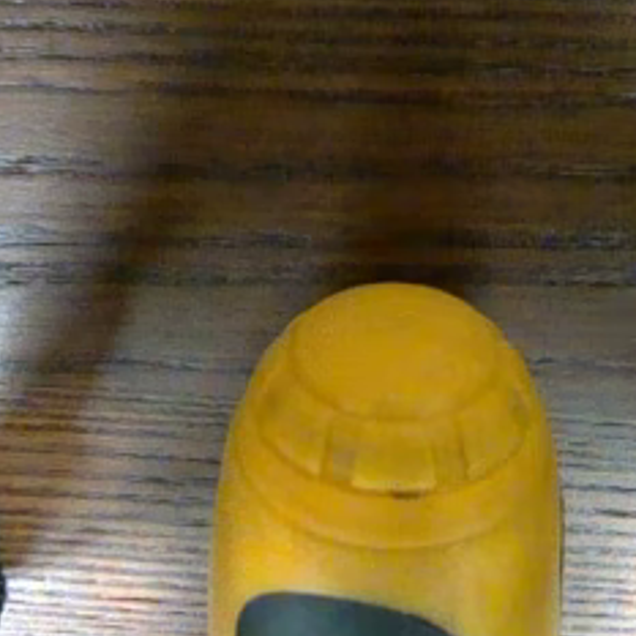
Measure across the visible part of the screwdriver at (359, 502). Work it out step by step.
True span ≈ 2.6 cm
Edge pixels: (217, 502), (560, 502)
Span in the image = 560 - 217 = 343 px
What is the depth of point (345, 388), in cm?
6.3
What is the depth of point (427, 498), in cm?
6.1
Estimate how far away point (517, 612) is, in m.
0.07
